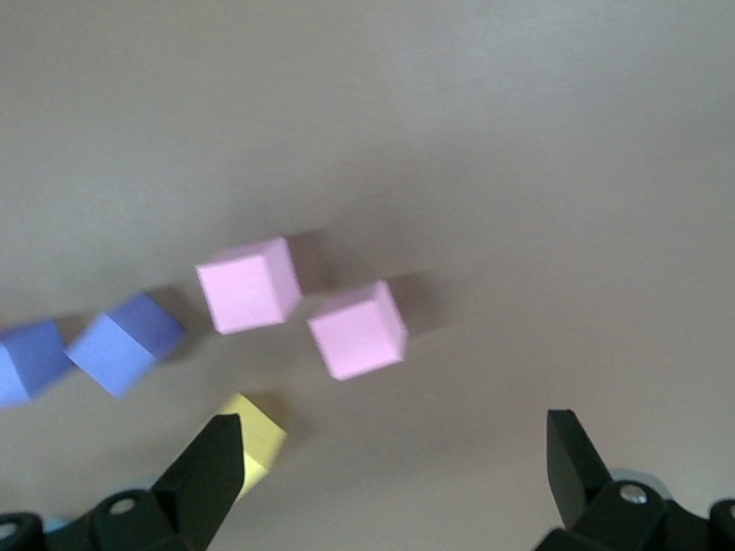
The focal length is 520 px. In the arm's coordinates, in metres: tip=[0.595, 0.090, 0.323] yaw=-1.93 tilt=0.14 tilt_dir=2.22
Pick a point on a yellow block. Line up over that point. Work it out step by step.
Yellow block: pixel (264, 436)
Going straight down, the gripper lands at: (440, 216)
Offset right in the picture ≈ -0.174 m
Offset up in the picture ≈ -0.218 m
Picture right, in the arm's axes = (cos(yaw), sin(yaw)) = (cos(-1.93), sin(-1.93)) = (-0.352, -0.936)
Picture up, in the arm's axes = (-sin(yaw), cos(yaw)) = (0.936, -0.352)
Move = offset right × picture right + offset up × picture up = -0.174 × (-0.352, -0.936) + (-0.218) × (0.936, -0.352) = (-0.143, 0.240) m
New position = tip + move = (0.595, 0.090) + (-0.143, 0.240) = (0.452, 0.330) m
Length of the move = √((-0.143)² + 0.240²) = 0.279 m
Already lined up (within 0.02 m)? 0.279 ≥ 0.02, so no
